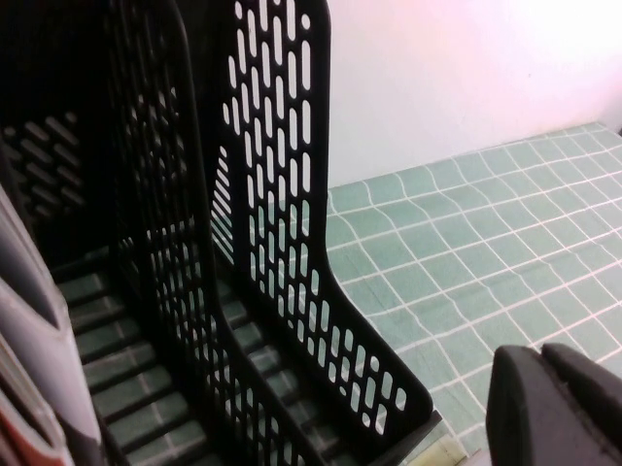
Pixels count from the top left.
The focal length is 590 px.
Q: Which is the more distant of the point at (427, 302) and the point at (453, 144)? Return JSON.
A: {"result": "point at (453, 144)"}
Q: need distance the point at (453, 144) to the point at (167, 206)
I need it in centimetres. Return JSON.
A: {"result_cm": 45.8}
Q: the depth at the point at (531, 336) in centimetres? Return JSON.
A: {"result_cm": 58.0}
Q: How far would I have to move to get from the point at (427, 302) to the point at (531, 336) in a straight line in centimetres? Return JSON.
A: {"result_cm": 10.7}
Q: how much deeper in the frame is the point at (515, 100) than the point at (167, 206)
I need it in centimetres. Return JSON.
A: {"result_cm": 36.9}
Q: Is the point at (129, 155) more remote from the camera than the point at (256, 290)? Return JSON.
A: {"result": false}
